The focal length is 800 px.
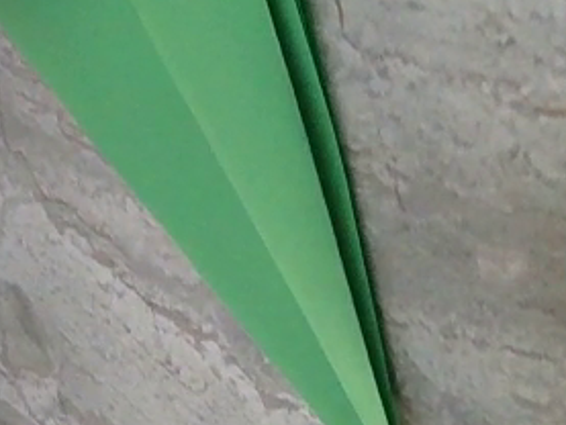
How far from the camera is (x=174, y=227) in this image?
153 millimetres

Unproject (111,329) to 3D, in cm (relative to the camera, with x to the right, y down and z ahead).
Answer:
(-4.0, 2.7, 18.5)

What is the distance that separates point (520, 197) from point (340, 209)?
0.096 ft

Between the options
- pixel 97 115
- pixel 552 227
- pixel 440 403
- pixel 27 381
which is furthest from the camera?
pixel 27 381

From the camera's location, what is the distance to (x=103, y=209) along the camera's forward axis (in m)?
0.170

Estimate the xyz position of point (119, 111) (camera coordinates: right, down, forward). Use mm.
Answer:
(-32, -20, 153)

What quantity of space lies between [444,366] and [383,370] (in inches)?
0.46

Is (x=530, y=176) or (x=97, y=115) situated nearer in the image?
(x=530, y=176)

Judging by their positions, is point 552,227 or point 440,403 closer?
point 552,227

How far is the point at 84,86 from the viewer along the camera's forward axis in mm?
160

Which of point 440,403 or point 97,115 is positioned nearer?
point 440,403

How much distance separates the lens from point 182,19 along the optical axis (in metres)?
0.131

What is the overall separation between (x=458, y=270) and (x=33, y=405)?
167 millimetres

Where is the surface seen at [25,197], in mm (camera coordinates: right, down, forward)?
(-63, -4, 196)

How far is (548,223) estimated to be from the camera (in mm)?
96

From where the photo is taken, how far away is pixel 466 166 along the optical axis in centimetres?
10.2

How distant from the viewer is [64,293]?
196mm

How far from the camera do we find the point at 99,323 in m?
0.188

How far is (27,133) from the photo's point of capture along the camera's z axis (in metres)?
0.185

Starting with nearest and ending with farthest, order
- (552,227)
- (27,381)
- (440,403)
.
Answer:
(552,227) < (440,403) < (27,381)

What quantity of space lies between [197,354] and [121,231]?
0.030 metres

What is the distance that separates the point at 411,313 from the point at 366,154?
0.95 inches

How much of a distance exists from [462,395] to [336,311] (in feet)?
0.077
